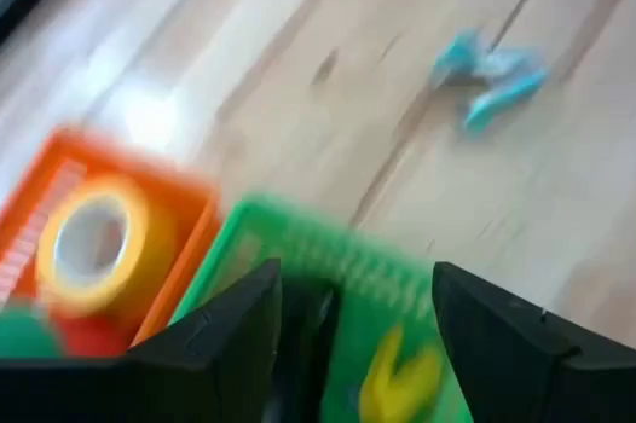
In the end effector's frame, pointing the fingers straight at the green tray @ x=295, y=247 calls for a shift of 2.3 cm left and 2.5 cm down.
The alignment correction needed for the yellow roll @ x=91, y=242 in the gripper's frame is 13.4 cm left and 3.1 cm down.
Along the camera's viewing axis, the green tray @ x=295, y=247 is 18.8 cm out.
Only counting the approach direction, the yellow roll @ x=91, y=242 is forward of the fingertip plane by 9.3 cm.
